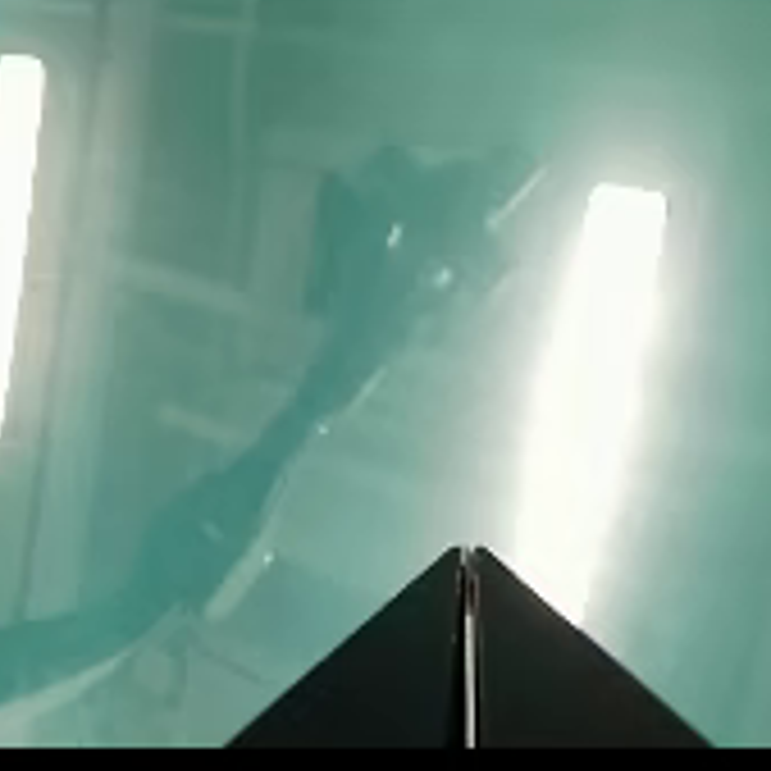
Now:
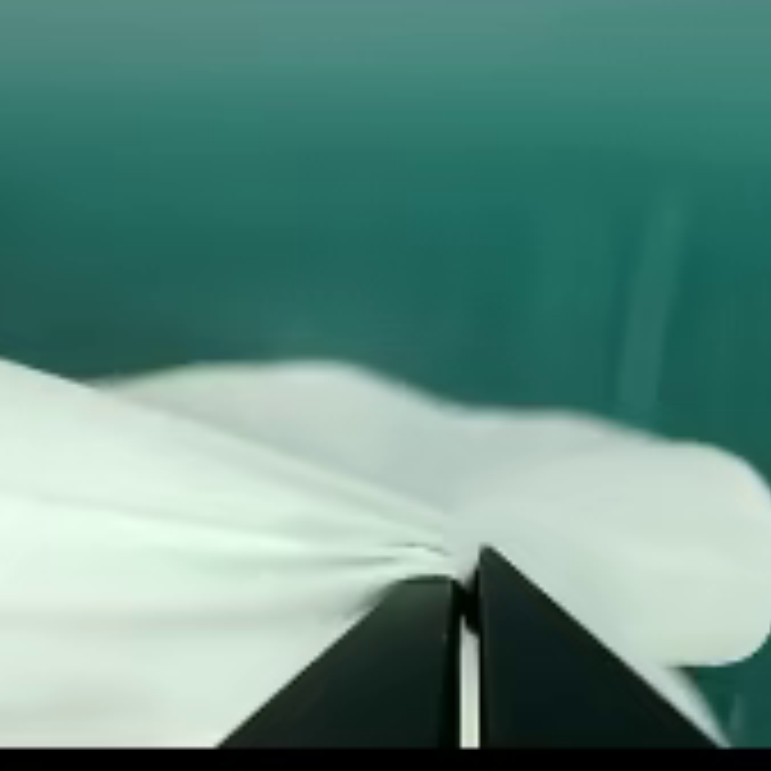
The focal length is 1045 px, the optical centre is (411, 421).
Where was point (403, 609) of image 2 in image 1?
on the gripper
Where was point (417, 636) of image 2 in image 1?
on the gripper
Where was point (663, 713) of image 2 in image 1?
on the gripper
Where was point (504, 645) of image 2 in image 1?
on the gripper
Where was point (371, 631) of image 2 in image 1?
on the gripper
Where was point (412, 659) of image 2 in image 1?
on the gripper
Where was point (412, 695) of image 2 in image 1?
on the gripper
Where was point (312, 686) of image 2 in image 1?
on the gripper
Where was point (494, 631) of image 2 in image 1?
on the gripper
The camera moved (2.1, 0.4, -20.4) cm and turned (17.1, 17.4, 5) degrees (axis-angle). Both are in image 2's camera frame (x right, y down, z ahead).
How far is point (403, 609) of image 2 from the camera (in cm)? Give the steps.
Match in image 1: it moves with the camera, so can't triangulate
Estimated depth ≈ 14.0 cm
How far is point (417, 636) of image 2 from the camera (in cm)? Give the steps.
Match in image 1: it moves with the camera, so can't triangulate
Estimated depth ≈ 13.0 cm
